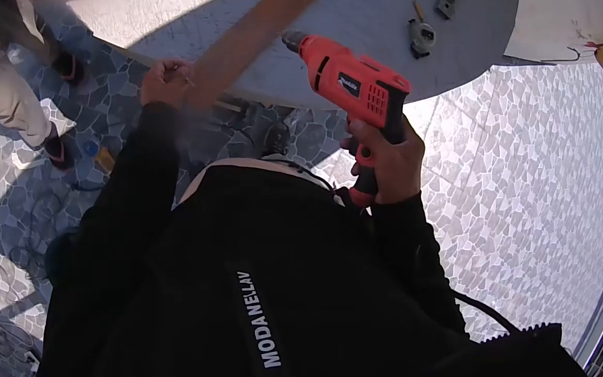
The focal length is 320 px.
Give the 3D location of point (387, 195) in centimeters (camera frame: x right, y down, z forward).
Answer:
(10.0, 0.8, 36.1)

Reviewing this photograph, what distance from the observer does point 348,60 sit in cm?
37.3

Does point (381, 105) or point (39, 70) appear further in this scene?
point (39, 70)

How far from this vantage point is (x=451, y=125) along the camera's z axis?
161.3 cm

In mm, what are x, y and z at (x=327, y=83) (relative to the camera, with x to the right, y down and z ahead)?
(34, -132, 386)

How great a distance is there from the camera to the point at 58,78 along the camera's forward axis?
1028 mm

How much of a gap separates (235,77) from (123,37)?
24.8 cm

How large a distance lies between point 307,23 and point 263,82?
0.162m

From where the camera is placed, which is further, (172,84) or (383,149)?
(172,84)

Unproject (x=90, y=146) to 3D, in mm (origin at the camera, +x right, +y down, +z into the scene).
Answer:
(-883, -180, 1118)

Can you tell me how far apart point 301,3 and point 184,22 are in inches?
9.65

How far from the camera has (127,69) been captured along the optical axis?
3.741ft

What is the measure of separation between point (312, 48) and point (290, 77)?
21.9cm

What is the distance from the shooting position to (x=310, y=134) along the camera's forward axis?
4.566ft

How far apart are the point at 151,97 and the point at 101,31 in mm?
244

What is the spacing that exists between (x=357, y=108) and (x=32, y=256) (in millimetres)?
1584

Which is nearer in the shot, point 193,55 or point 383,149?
point 383,149

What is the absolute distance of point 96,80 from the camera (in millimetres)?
1098

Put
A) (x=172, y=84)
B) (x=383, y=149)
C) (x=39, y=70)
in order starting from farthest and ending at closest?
(x=39, y=70) → (x=172, y=84) → (x=383, y=149)

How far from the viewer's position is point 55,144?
42.46 inches

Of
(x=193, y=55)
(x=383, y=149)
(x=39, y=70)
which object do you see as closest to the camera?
(x=383, y=149)

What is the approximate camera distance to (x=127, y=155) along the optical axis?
0.408 meters

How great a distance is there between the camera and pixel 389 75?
1.165 ft
